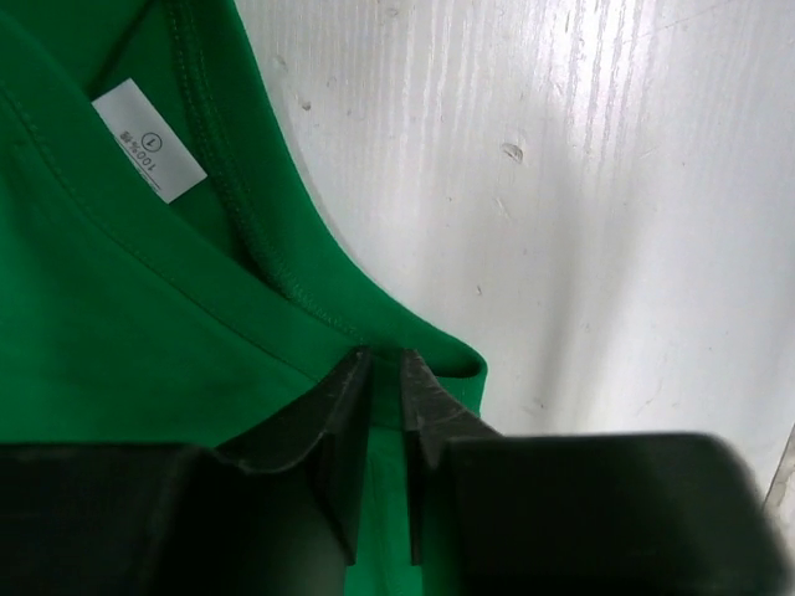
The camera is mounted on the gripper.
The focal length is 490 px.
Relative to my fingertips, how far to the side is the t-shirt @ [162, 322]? About 6 cm to the left, I think.
